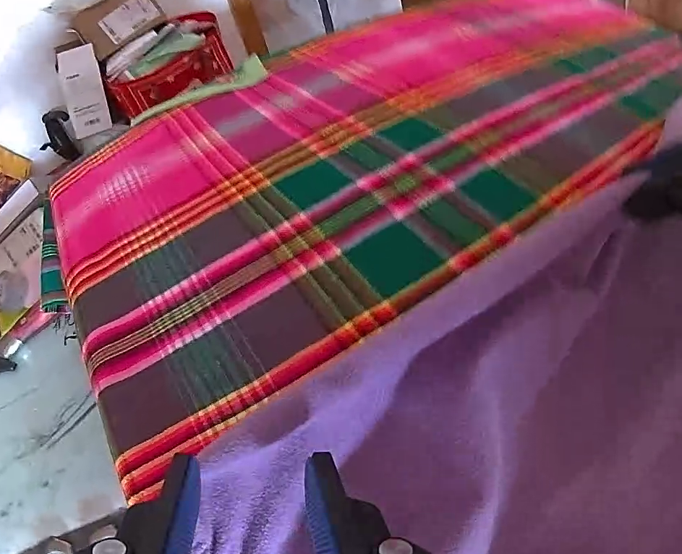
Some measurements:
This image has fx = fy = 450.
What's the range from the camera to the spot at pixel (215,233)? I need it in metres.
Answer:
0.247 m
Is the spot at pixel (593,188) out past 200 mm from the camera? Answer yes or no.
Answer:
yes
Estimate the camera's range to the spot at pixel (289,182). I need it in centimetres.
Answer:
26.7 cm
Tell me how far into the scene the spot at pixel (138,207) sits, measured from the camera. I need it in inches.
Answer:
10.9 in
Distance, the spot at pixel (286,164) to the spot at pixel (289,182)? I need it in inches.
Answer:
0.8 in
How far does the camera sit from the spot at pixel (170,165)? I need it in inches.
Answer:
11.9 in
